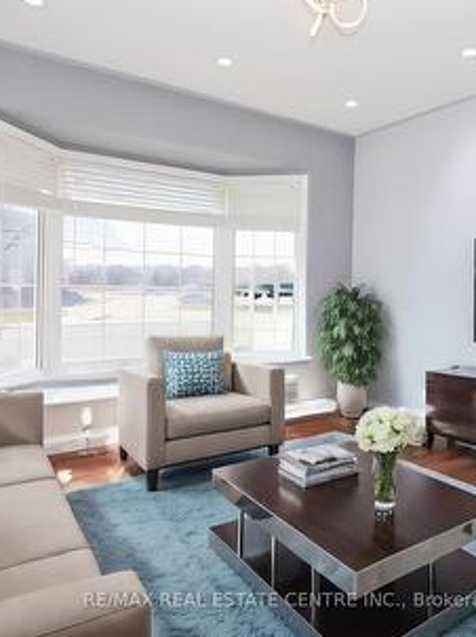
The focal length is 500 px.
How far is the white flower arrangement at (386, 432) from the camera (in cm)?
187.4
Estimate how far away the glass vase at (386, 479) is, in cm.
191.2
